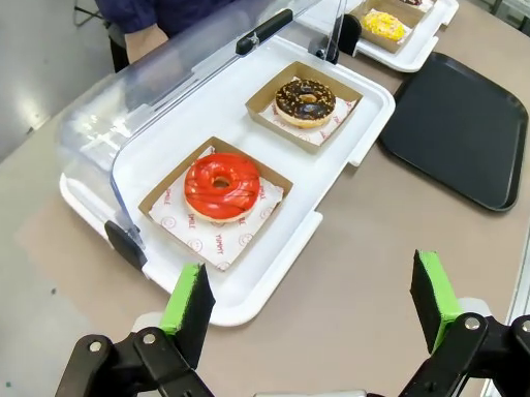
(1) Taking x as the pixel column, increasing rightward, which object would argmin over x return: the crumb-topped chocolate donut at (x=305, y=102) or the red donut at (x=222, y=180)?
Solution: the red donut
(2) Suppose the crumb-topped chocolate donut at (x=305, y=102) was accidentally set down in the lid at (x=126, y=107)'s spot. To return it, should it go right or left in this view?
Solution: right
(3) Which half of the photo should I crop off to remove the black tray at (x=457, y=127), right or left?
Solution: right
(4) If the lid were moved halfway toward the red donut at (x=222, y=180), would it then be right of the red donut at (x=222, y=180) in the camera's view?
Solution: no
(5) Suppose you list the objects from nearest to farthest relative to the camera. Is the lid listed later than the crumb-topped chocolate donut at (x=305, y=102)?
Solution: no
(6) A horizontal line sweeps up the photo from the bottom edge. Which of the crumb-topped chocolate donut at (x=305, y=102) or the red donut at (x=222, y=180) does it touch first?
Solution: the red donut
